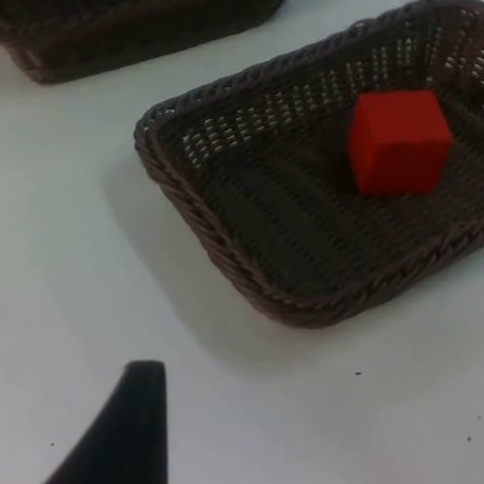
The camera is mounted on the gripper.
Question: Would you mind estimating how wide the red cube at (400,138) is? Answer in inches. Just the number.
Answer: 2.7

